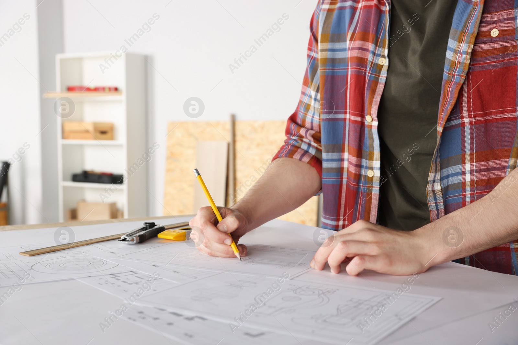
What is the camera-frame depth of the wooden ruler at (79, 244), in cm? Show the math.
Edge pixels: (20, 254), (124, 234)
Real span across the line of sight ≈ 26.0 cm
Apparent span = √((124 − 20)² + (254 − 234)²) = 106 px
Focal length ≈ 390 px
Depth = focal length × real span / apparent span = 390 × 26.0 / 106 = 95.7 cm
